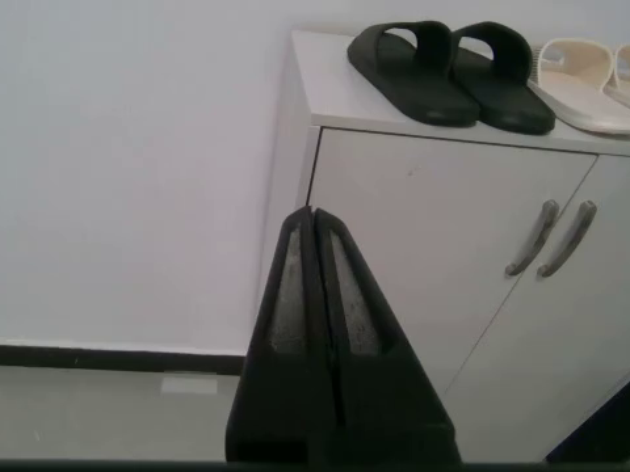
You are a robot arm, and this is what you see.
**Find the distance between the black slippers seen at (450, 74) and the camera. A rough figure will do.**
48 cm

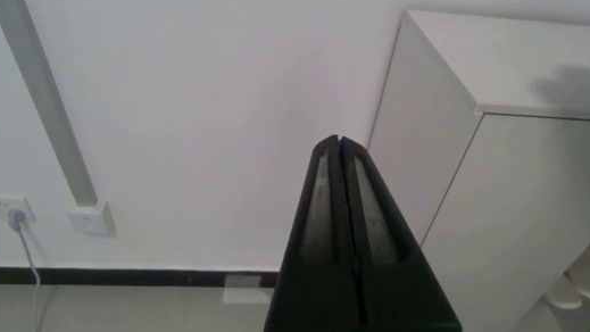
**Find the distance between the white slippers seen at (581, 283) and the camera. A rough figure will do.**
77 cm

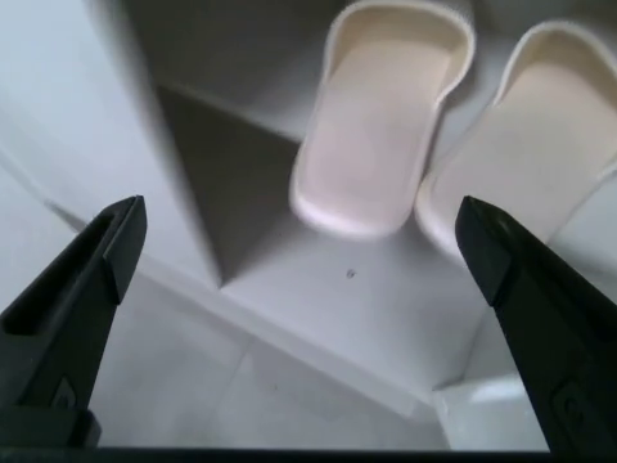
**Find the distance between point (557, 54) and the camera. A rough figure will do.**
30 cm

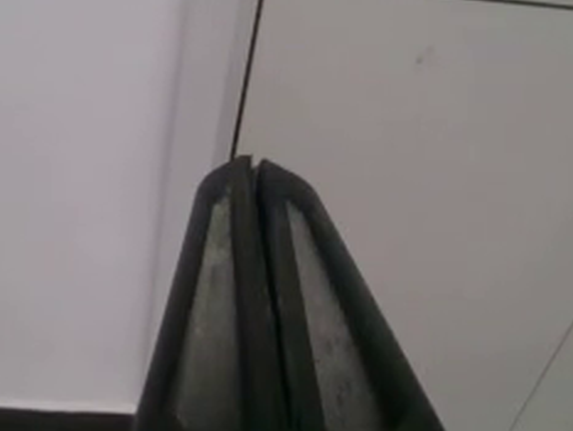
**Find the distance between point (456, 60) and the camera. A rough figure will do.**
46 cm

